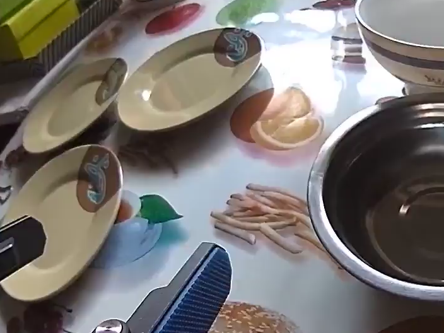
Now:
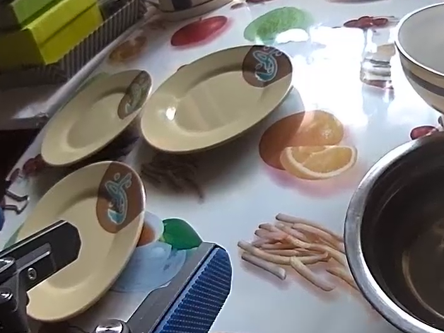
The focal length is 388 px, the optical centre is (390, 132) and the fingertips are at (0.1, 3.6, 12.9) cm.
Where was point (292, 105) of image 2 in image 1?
[261, 81]
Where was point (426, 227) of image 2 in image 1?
[389, 188]
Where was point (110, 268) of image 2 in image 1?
[89, 245]
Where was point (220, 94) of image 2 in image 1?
[192, 75]
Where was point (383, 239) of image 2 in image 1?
[347, 202]
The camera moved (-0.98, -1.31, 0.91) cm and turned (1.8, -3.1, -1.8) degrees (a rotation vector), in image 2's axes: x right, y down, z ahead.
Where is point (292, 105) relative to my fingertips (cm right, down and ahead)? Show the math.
Same point in image 1: (261, 81)
Lens distortion: small
Without the rotation = (261, 81) rotated by (-1.8, 3.1, 1.8) degrees = (286, 90)
Shift in y = 90 - 105 = -15 px
Pixels from centre = 90 - 132 = -42 px
Depth = (focal length × move down - pixels from centre × move ahead) / shift = (388 × (-1.31) - (-42) × 0.91) / (-15) = (-508.28 - (-38.22)) / (-15) = -470.06 / (-15) = 31.3 cm
Right of the camera ≈ -8.1 cm
Down from the camera ≈ -2.3 cm
Offset = (right, down, depth) - fingertips = (-8.1, -2.3, 31.3) - (0.1, 3.6, 12.9) = (-8.2, -5.9, 18.4) cm
Would the fingertips close on that exact spot? no
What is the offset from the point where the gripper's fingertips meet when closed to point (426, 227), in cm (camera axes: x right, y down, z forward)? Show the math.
Same point in image 1: (389, 188)
Lens distortion: small
Without the rotation = (389, 188) rotated by (-1.8, 3.1, 1.8) degrees = (408, 201)
Shift in y = 201 - 227 = -26 px
Pixels from centre = 201 - 132 = 69 px
Depth = (focal length × move down - pixels from centre × move ahead) / shift = (388 × (-1.31) - 69 × 0.91) / (-26) = (-508.28 - 62.79) / (-26) = -571.07 / (-26) = 22.0 cm
Right of the camera = (x - centre x) × depth / focal length = (426 - 390) × 22.0 / 388 = 2.0 cm
Down from the camera = (y - centre y) × depth / focal length = (227 - 132) × 22.0 / 388 = 5.4 cm
Offset = (right, down, depth) - fingertips = (2.0, 5.4, 22.0) - (0.1, 3.6, 12.9) = (1.9, 1.8, 9.1) cm
Would the fingertips close on that exact spot? no
